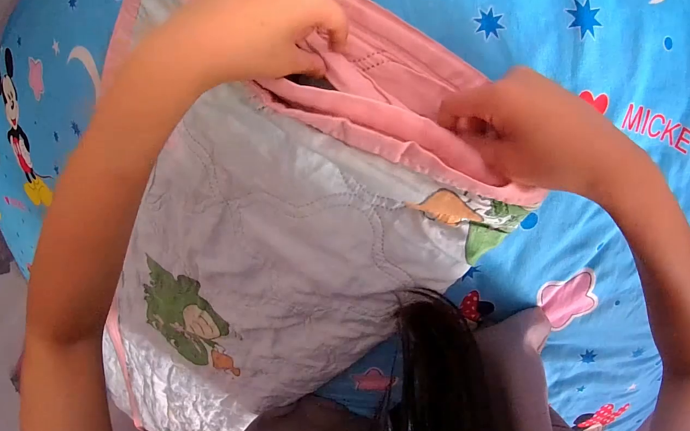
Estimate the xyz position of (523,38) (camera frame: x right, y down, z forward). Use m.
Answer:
(0.134, -0.131, 0.201)

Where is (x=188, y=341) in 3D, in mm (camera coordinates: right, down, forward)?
(-267, 218, 502)

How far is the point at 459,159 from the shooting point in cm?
20.2

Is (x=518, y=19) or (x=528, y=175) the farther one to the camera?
(x=518, y=19)

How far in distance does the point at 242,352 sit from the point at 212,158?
1.039ft

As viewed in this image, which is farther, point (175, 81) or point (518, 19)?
point (518, 19)

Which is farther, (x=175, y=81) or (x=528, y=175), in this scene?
(x=528, y=175)

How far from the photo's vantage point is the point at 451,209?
0.746 ft

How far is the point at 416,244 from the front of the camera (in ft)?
0.938

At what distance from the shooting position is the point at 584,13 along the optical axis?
0.169m

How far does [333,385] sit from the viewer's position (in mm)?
534

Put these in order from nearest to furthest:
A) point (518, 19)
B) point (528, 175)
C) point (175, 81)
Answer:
point (175, 81)
point (528, 175)
point (518, 19)

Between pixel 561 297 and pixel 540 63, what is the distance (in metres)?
0.265

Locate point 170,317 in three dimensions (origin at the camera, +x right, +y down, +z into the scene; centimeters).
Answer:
(-27.8, 16.6, 47.1)

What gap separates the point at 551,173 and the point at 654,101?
0.582ft

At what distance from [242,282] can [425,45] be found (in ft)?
1.003

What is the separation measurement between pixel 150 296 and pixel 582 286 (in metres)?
0.601

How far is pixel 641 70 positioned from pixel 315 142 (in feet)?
0.909

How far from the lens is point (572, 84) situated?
20.3 centimetres

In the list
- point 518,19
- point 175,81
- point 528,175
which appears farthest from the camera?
point 518,19

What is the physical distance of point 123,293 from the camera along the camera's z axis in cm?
48.9

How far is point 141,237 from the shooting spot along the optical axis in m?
0.387

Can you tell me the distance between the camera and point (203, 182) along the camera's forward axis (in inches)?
12.00
